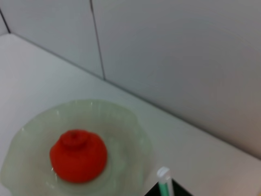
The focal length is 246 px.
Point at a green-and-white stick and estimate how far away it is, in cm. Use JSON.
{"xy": [164, 180], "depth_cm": 25.8}
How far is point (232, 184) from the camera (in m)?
0.375
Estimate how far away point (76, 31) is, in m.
0.527
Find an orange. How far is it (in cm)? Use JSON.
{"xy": [78, 155], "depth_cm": 36.4}
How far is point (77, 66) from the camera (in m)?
0.614
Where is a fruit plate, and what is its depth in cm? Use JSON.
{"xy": [122, 115], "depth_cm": 42.6}
